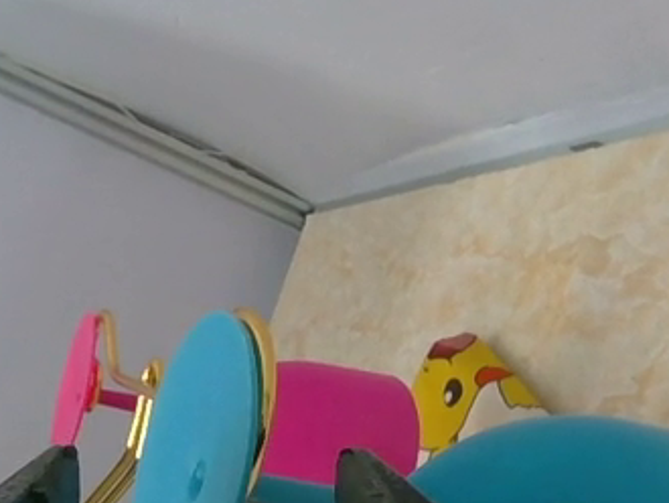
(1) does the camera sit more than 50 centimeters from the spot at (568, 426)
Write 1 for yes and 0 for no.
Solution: 0
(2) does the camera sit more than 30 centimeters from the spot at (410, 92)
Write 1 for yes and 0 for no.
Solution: 1
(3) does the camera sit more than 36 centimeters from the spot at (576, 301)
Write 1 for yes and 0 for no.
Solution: 1
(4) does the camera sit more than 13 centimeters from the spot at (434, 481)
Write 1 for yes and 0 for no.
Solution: 1
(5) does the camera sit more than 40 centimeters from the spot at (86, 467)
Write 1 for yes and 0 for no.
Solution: 1
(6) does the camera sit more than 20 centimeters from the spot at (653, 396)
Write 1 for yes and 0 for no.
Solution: 1
